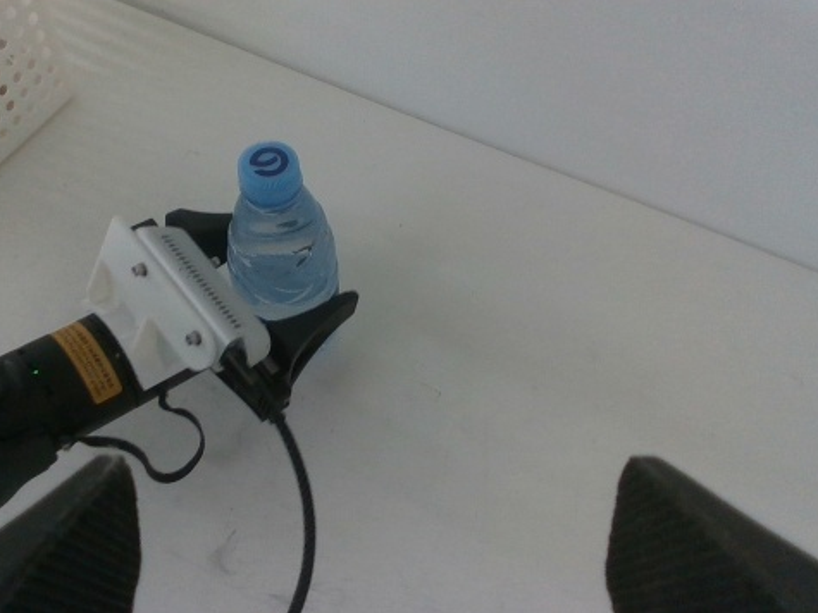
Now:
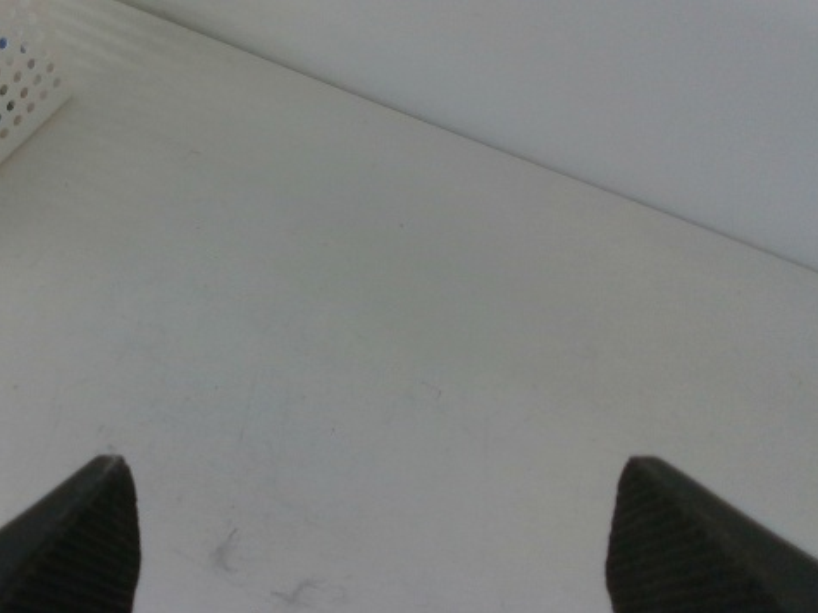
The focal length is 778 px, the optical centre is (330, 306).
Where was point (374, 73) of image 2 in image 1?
[374, 73]
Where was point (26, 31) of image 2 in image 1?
[27, 31]
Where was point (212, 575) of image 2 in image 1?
[210, 578]
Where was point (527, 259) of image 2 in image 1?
[528, 259]
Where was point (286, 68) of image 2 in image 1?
[286, 68]
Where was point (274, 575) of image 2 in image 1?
[273, 578]
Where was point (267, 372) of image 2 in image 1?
hidden
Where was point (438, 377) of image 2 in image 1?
[438, 378]
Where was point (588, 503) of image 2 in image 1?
[589, 505]
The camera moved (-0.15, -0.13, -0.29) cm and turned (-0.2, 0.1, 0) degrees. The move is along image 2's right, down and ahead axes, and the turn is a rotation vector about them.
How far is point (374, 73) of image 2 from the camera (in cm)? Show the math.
Match in image 1: (374, 73)
Lens distortion: small
Corrected for the turn = (374, 73) rotated by (0.2, -0.1, 0) degrees = (373, 70)
Disparity in y = 70 - 73 = -3 px, too small to triangulate
Estimated depth: about 65.2 cm
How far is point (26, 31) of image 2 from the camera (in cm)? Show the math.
Match in image 1: (27, 31)
Lens distortion: small
Corrected for the turn = (27, 31) rotated by (0.2, -0.1, 0) degrees = (25, 28)
Disparity in y = 28 - 31 = -3 px, too small to triangulate
Estimated depth: about 58.1 cm
